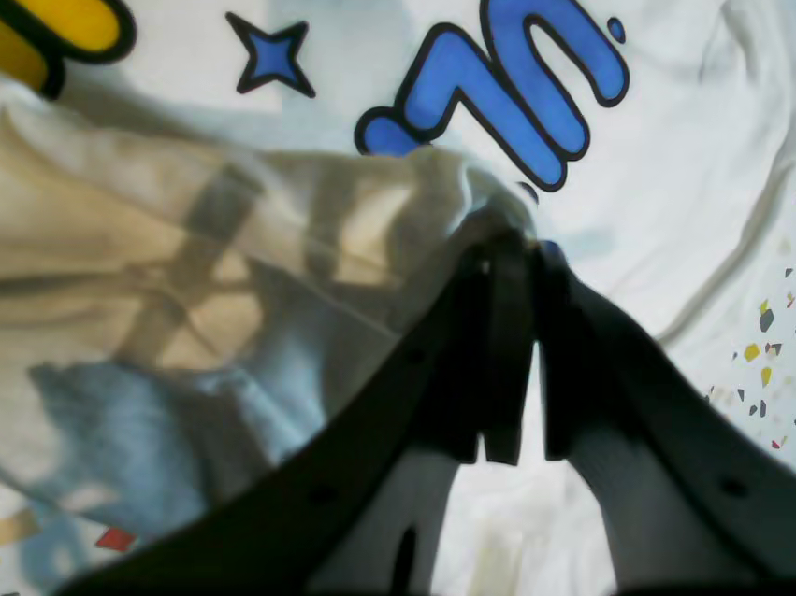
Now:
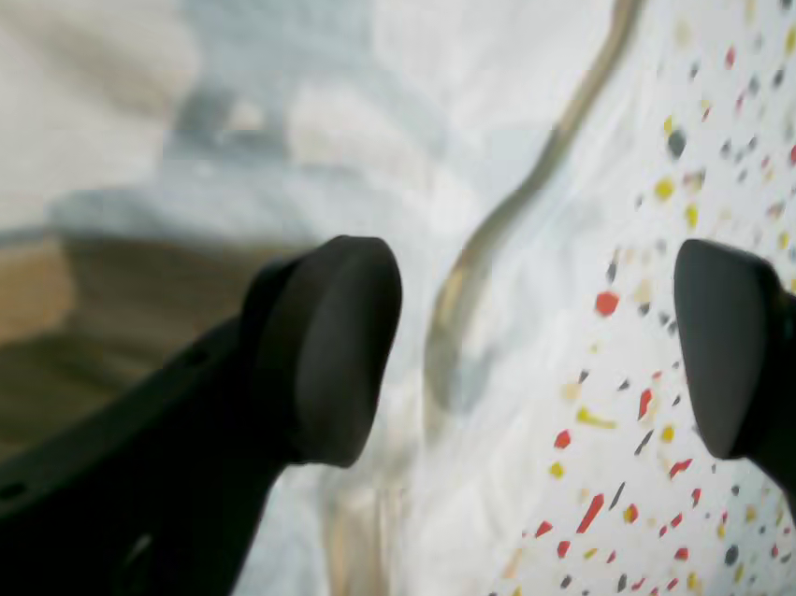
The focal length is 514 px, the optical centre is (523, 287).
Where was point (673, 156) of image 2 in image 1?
[762, 329]
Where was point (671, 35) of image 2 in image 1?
[778, 247]
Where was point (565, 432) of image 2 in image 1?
hidden
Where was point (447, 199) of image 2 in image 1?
hidden
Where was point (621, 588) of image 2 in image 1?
out of view
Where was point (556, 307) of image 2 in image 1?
hidden
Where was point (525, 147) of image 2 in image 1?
[676, 305]
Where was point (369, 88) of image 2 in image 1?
[603, 251]
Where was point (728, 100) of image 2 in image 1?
out of view
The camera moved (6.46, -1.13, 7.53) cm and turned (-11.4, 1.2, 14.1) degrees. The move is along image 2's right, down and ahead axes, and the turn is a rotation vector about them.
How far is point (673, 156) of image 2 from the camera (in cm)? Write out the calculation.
In image 1: (762, 329)
Lens distortion: small
Without the rotation = (762, 329) rotated by (11.4, -1.2, -14.1) degrees = (743, 169)
Parallax in x = 743 - 673 = 70 px
Pixels from centre = 743 - 523 = 220 px
Depth = (focal length · move right - pixels from centre · move ahead) / parallax = (514 · 6.46 - 220 · 7.53) / 70 = (3320.44 - 1656.6) / 70 = 1663.84 / 70 = 23.8 cm
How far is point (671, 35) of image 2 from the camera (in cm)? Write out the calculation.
In image 1: (778, 247)
Lens distortion: small
Without the rotation = (778, 247) rotated by (11.4, -1.2, -14.1) degrees = (746, 80)
Parallax in x = 746 - 671 = 75 px
Pixels from centre = 746 - 523 = 223 px
Depth = (focal length · move right - pixels from centre · move ahead) / parallax = (514 · 6.46 - 223 · 7.53) / 75 = (3320.44 - 1679.19) / 75 = 1641.25 / 75 = 21.9 cm
